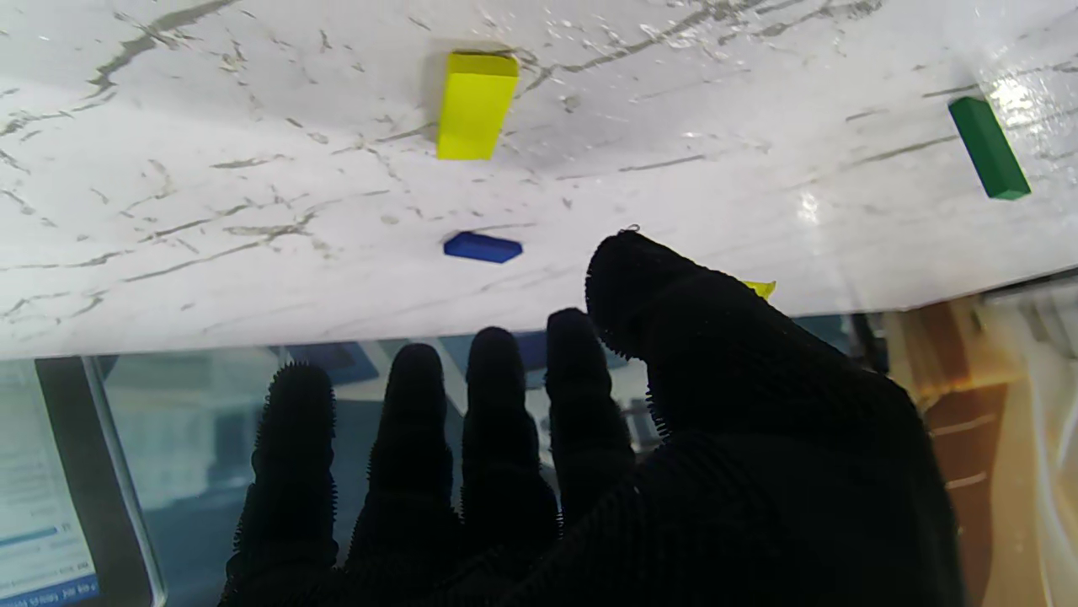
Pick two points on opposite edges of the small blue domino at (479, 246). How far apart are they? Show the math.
Real size ≈ 4.2 cm
Edge pixels: (446, 242), (520, 253)
Size in the image = √((520 - 446)² + (253 - 242)²) = 75 px
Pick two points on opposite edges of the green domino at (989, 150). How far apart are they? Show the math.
Real size ≈ 4.5 cm
Edge pixels: (963, 98), (1013, 199)
Size in the image = √((1013 - 963)² + (199 - 98)²) = 113 px
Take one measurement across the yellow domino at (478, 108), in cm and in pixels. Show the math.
Real size ≈ 1.9 cm
Edge pixels: (443, 103), (506, 112)
Size in the image = √((506 - 443)² + (112 - 103)²) = 64 px
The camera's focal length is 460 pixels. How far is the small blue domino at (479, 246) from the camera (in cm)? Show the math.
Distance = focal length · real size / size in the image = 460 · 4.2 / 75 = 25.8 cm
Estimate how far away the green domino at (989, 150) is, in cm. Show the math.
Distance = focal length · real size / size in the image = 460 · 4.5 / 113 = 18.3 cm
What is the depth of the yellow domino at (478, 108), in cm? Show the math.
Distance = focal length · real size / size in the image = 460 · 1.9 / 64 = 13.7 cm
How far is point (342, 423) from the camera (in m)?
0.57
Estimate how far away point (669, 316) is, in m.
0.07
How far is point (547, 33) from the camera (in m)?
0.12
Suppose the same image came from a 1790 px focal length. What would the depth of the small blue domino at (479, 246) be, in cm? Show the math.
Distance = focal length · real size / size in the image = 1790 · 4.2 / 75 = 100.2 cm
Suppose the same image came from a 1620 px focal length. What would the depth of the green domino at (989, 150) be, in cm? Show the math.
Distance = focal length · real size / size in the image = 1620 · 4.5 / 113 = 64.5 cm
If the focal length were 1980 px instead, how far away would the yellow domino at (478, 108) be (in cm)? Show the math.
Distance = focal length · real size / size in the image = 1980 · 1.9 / 64 = 58.8 cm
